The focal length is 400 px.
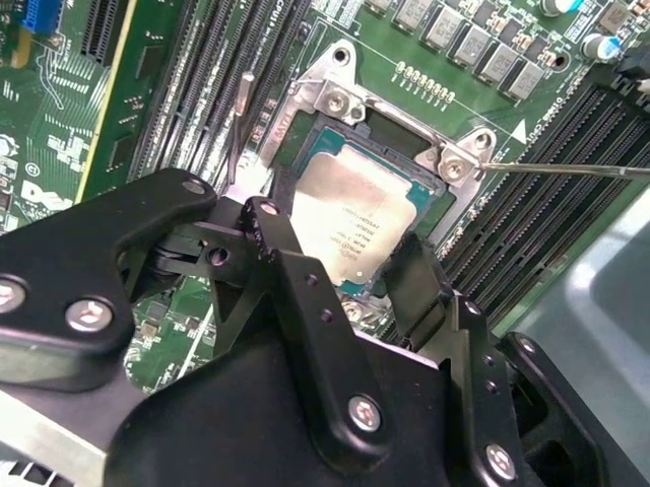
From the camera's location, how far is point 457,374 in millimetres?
88

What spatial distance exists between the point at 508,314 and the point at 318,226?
93mm

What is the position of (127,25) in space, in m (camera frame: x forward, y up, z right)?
(0.098, 0.053, -0.048)

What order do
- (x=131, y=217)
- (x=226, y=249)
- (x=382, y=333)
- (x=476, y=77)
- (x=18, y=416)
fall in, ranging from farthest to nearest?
(x=382, y=333), (x=476, y=77), (x=226, y=249), (x=131, y=217), (x=18, y=416)

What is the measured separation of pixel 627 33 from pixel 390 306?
0.12m

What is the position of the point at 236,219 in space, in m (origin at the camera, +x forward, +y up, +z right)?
(0.112, 0.006, -0.024)

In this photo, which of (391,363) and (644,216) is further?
(644,216)

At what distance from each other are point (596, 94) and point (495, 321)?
0.10 metres

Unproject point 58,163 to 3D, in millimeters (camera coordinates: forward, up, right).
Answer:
(150, 29, -100)

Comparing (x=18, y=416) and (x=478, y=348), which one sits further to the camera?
(x=478, y=348)

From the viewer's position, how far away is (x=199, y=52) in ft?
0.42

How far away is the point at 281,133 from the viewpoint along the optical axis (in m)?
0.14

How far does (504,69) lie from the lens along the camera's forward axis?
0.413 feet

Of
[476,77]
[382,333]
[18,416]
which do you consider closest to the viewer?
[18,416]

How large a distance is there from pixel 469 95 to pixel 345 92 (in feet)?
0.14

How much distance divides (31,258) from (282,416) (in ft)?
0.15

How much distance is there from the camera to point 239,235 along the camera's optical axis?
10.5cm

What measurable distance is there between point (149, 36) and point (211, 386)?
0.321 feet

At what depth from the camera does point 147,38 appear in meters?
0.11

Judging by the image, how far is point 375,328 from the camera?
7.06 inches

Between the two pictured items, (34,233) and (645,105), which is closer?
(34,233)

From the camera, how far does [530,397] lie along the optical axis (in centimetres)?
10.2

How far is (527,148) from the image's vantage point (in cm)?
14.3
